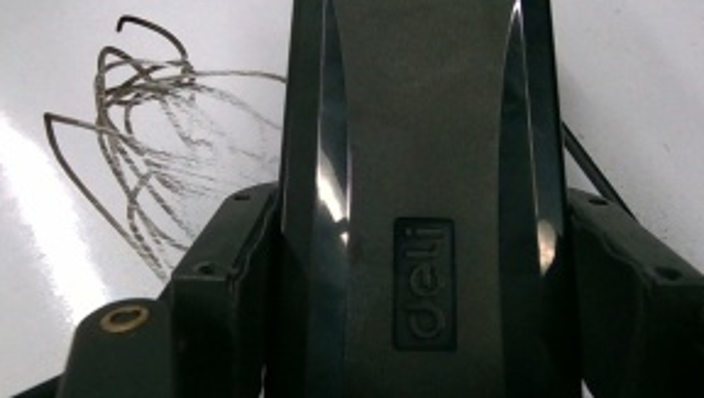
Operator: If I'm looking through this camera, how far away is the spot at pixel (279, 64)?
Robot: 12.8 cm
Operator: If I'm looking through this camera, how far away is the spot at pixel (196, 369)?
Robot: 6.5 cm
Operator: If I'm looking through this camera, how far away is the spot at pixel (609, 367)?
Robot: 6.8 cm
